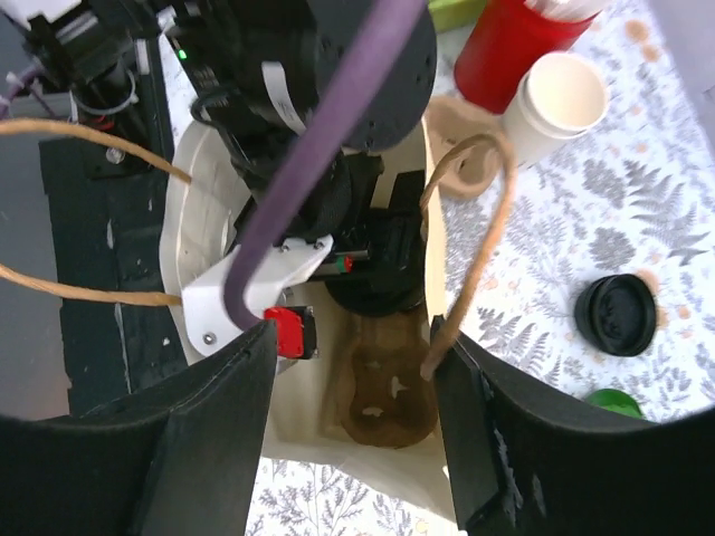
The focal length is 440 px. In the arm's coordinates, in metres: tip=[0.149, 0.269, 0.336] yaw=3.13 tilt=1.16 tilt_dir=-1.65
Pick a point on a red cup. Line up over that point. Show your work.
Red cup: pixel (512, 36)
Spot straight below the gripper: (312, 377)
Gap right in the image ≈ 0.188 m
Gap up in the image ≈ 0.338 m
Image right, in the arm's axes = (cos(yaw), sin(yaw)) = (cos(3.13), sin(3.13)) = (-1.000, 0.012)
Image up, in the arm's axes = (-sin(yaw), cos(yaw)) = (-0.012, -1.000)
Move = gap right × image right + gap up × image up = 0.188 × (-1.000, 0.012) + 0.338 × (-0.012, -1.000) = (-0.192, -0.336) m
New position = tip + move = (0.149, 0.269) + (-0.192, -0.336) = (-0.043, -0.067) m
Distance to move = √((-0.192)² + (-0.336)²) = 0.387 m
Lined up to begin with (within 0.02 m)? 0.387 ≥ 0.02, so no
